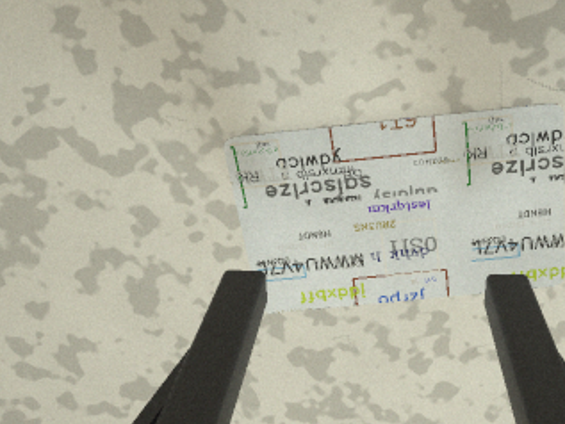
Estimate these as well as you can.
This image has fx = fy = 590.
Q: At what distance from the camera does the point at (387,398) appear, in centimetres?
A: In camera coordinates, the point at (387,398) has a depth of 19 centimetres.
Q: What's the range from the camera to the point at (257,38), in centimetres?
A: In this image, the depth of the point at (257,38) is roughly 14 centimetres.
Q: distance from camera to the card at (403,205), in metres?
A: The camera is separated from the card at (403,205) by 0.15 metres.
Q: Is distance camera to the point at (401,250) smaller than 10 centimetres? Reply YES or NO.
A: NO
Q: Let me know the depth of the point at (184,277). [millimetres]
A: The z-distance from the camera to the point at (184,277) is 176 millimetres.
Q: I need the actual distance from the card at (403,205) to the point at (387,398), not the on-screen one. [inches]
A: The estimated distance from the point at (387,398) to the card at (403,205) is 3 inches.
